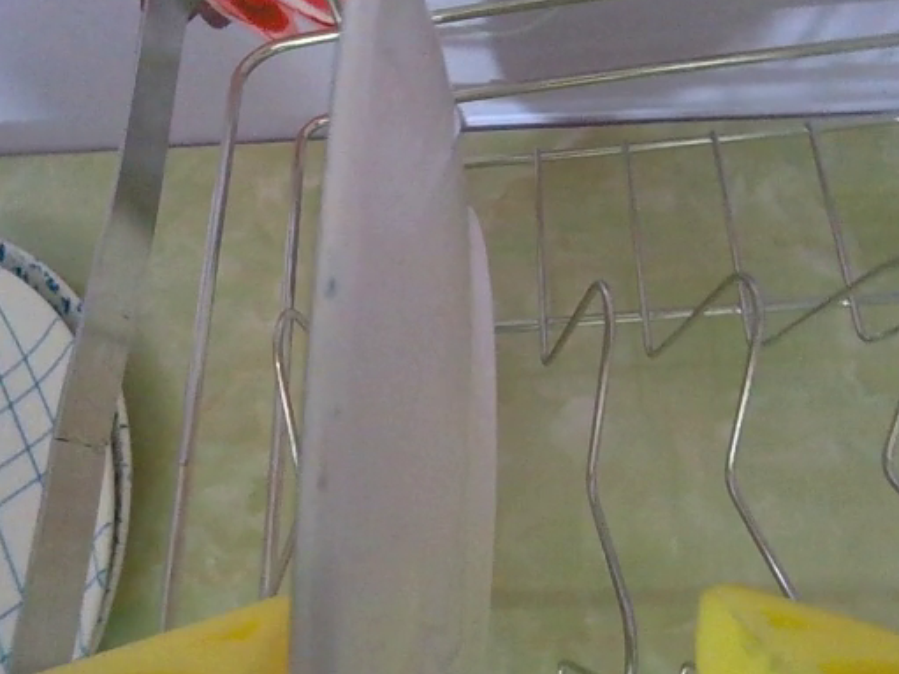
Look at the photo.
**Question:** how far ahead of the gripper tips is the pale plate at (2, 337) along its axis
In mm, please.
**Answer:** 164

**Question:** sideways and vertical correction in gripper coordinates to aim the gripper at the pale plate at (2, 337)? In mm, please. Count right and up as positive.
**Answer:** (-187, -28)

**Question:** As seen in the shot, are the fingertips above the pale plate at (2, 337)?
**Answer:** no

